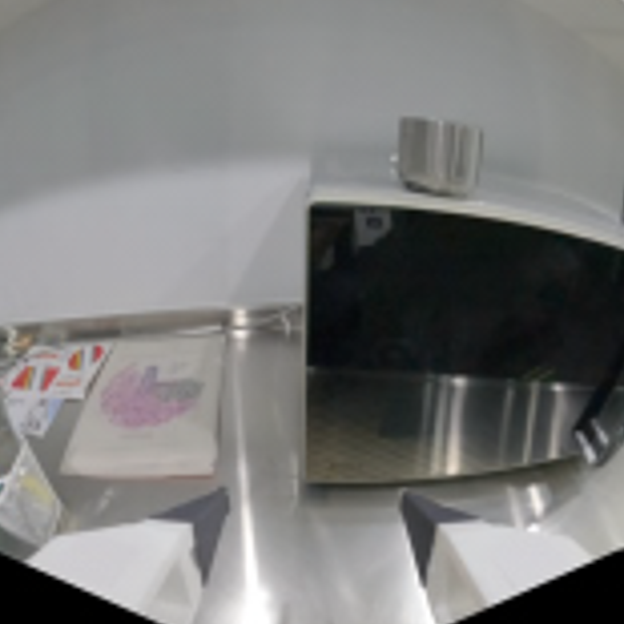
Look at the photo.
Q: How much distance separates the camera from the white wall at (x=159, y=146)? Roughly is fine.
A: 481 millimetres
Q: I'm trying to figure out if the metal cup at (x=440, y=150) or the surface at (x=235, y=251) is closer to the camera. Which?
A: the metal cup at (x=440, y=150)
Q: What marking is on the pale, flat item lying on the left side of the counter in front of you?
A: It has a roundish pink and grey print on it.
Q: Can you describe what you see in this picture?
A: My open gripper is over a shiny metal counter with a dark, glossy-fronted appliance that has a metal cup on top, and some printed papers and packets lie to the left.
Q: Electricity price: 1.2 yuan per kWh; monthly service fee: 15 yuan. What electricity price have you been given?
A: The electricity price is 1.2 yuan per kWh.
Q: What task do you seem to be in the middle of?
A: I seem to be reaching toward a microwave-like appliance with an open, empty gripper, though the exact task isn't clear.
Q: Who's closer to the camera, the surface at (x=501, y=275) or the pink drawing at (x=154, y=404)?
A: the surface at (x=501, y=275)
